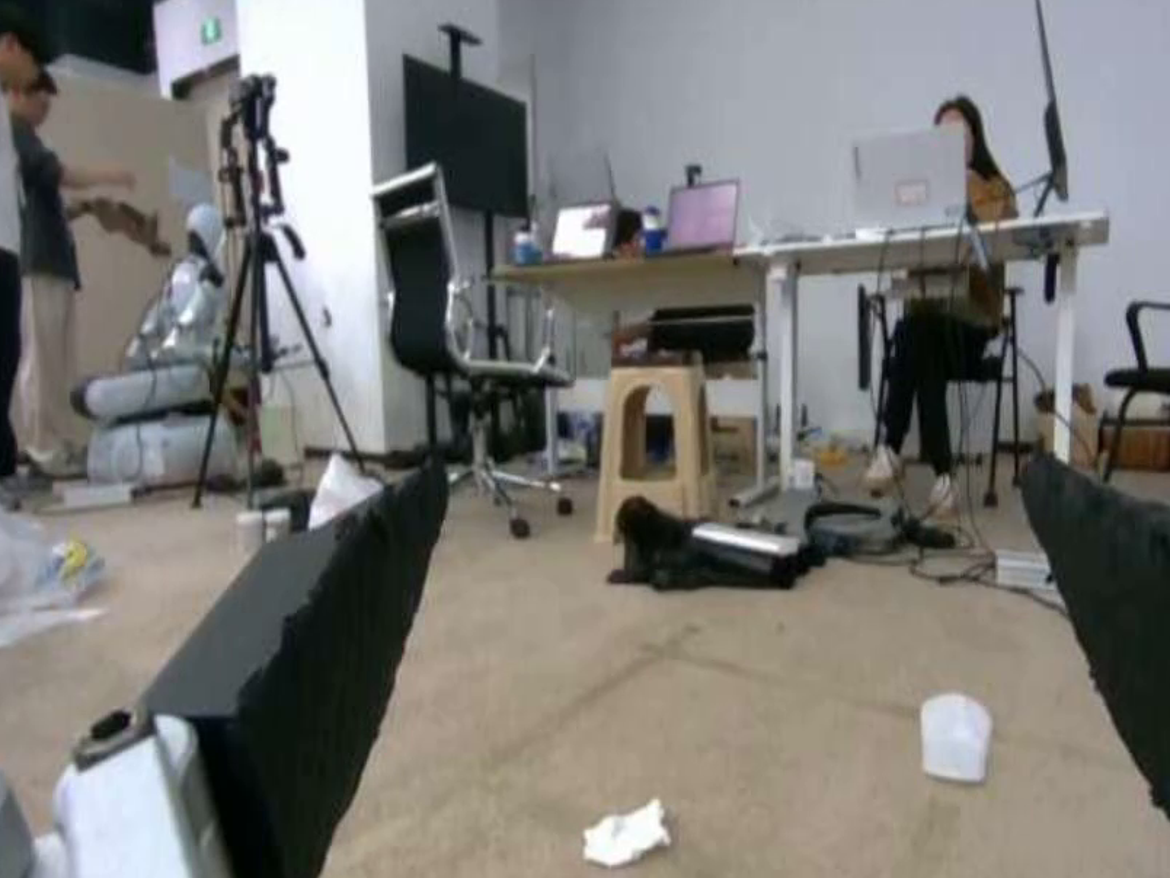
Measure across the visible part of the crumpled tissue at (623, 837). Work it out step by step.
Physical span ≈ 10.9 cm
Edge pixels: (582, 853), (666, 822)
Span in the image = √((666 - 582)² + (853 - 822)²) = 90 px
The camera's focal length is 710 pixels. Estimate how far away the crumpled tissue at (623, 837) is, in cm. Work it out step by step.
Distance = focal length · physical span / span in the image = 710 · 10.9 / 90 = 86.0 cm
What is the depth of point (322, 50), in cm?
399.3
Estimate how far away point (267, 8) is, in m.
4.253
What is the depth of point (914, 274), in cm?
275.1
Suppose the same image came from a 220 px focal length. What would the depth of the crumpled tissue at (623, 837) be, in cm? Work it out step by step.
Distance = focal length · physical span / span in the image = 220 · 10.9 / 90 = 26.6 cm
